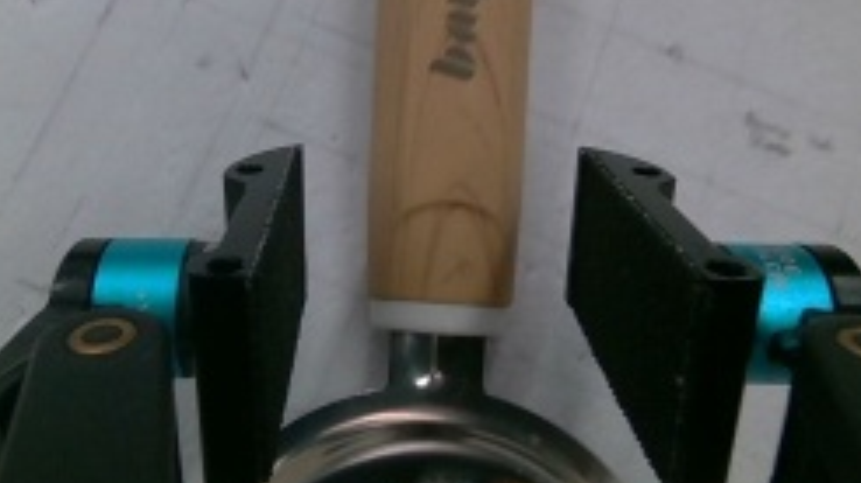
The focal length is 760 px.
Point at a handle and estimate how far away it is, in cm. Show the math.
Pixel: (453, 85)
Endpoints: (376, 37), (530, 44)
Size in the image = sqrt((530 - 376)^2 + (44 - 37)^2) = 154 px
Real size ≈ 2.3 cm
Distance = focal length * real size / size in the image = 760 * 2.3 / 154 = 11.4 cm
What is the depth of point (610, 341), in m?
0.088
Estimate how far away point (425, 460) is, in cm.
10.6
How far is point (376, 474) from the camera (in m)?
0.106
